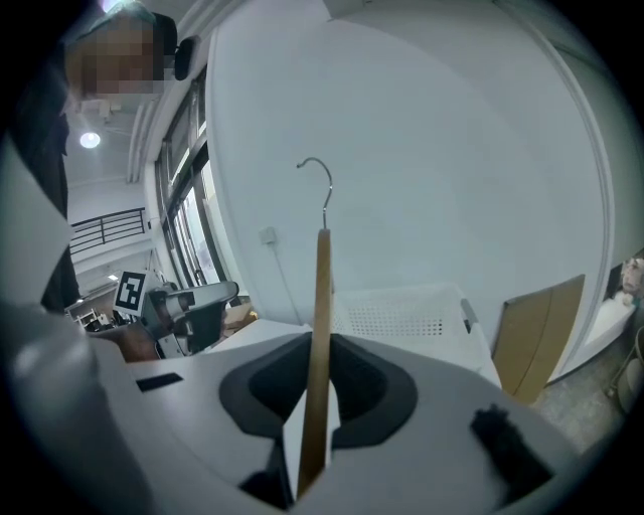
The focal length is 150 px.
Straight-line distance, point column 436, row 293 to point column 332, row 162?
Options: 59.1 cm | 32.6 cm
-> 59.1 cm
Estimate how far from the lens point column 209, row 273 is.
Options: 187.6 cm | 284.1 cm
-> 187.6 cm
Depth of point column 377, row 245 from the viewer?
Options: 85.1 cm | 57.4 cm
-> 57.4 cm
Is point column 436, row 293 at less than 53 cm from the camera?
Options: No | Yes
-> Yes
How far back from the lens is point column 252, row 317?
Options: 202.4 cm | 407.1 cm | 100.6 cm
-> 100.6 cm
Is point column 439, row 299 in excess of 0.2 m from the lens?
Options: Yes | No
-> Yes
